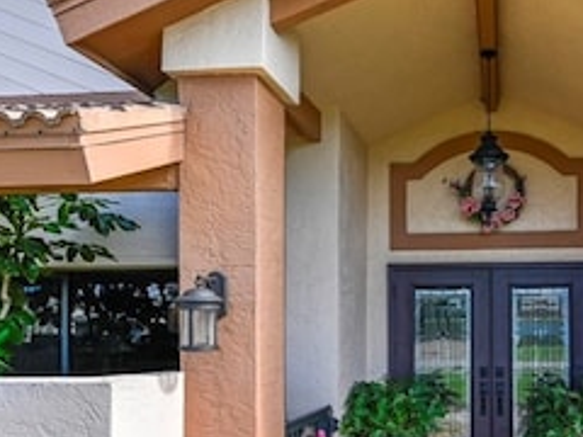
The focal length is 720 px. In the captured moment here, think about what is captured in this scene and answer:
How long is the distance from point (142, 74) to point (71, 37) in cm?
66

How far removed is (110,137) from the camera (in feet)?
16.4

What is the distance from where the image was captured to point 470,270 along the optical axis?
28.9ft

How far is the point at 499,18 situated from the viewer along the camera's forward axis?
22.0 ft

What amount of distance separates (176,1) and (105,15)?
477 mm

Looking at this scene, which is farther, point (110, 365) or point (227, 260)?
point (110, 365)

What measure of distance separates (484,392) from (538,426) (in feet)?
3.33

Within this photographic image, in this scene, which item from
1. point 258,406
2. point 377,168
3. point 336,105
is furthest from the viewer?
point 377,168

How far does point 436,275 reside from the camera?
8.95 m

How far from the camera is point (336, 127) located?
7918mm

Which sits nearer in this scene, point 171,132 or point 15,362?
point 171,132

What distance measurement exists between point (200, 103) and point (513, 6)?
9.69ft

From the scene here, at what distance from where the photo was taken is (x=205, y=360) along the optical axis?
5.12 metres

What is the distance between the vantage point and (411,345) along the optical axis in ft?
29.3

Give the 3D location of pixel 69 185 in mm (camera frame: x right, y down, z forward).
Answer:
(-1353, -172, 5074)

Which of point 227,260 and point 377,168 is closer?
point 227,260

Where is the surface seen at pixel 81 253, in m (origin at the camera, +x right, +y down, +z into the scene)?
(-1.92, 0.38, 7.48)

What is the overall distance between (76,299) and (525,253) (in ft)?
17.1

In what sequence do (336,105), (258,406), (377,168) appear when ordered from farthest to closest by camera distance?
(377,168) > (336,105) > (258,406)

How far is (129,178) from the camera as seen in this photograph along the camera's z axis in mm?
5297

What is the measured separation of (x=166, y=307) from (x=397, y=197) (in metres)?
3.09

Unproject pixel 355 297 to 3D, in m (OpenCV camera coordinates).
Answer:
(0.76, 0.93, 8.41)

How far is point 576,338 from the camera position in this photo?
8290mm
